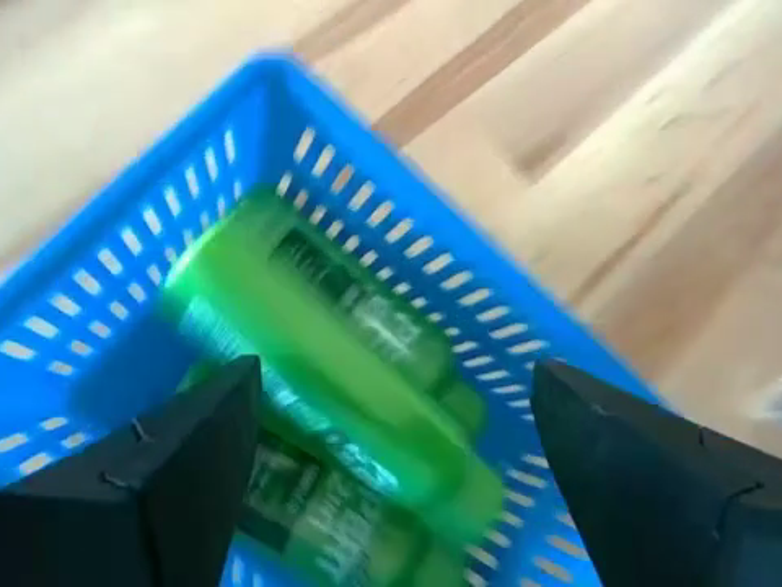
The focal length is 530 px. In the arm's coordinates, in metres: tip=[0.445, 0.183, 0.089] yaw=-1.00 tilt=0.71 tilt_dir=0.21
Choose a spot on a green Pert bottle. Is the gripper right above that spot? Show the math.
Green Pert bottle: pixel (329, 408)
Where the gripper would land: (361, 402)
Error right in the image ≈ -0.008 m
Error up in the image ≈ -0.002 m
Image right, in the arm's axes = (cos(yaw), sin(yaw)) = (cos(-1.00), sin(-1.00)) = (0.540, -0.841)
Image up, in the arm's axes = (-sin(yaw), cos(yaw)) = (0.841, 0.540)
Move = error right × image right + error up × image up = -0.008 × (0.540, -0.841) + (-0.002) × (0.841, 0.540) = (-0.006, 0.006) m
Target = tip + move = (0.445, 0.183) + (-0.006, 0.006) = (0.439, 0.189) m
Distance to move = √((-0.006)² + 0.006²) = 0.008 m
Lined up (within 0.02 m)? 0.008 < 0.02, so yes
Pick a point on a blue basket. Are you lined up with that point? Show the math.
Blue basket: pixel (61, 357)
Where the gripper would land: (361, 402)
Error right in the image ≈ -0.072 m
Error up in the image ≈ 0.010 m
Image right, in the arm's axes = (cos(yaw), sin(yaw)) = (cos(-1.00), sin(-1.00)) = (0.540, -0.841)
Image up, in the arm's axes = (-sin(yaw), cos(yaw)) = (0.841, 0.540)
Move = error right × image right + error up × image up = -0.072 × (0.540, -0.841) + 0.010 × (0.841, 0.540) = (-0.030, 0.066) m
Target = tip + move = (0.445, 0.183) + (-0.030, 0.066) = (0.415, 0.249) m
Distance to move = √((-0.030)² + 0.066²) = 0.072 m
Lined up (within 0.02 m)? 0.072 ≥ 0.02, so no
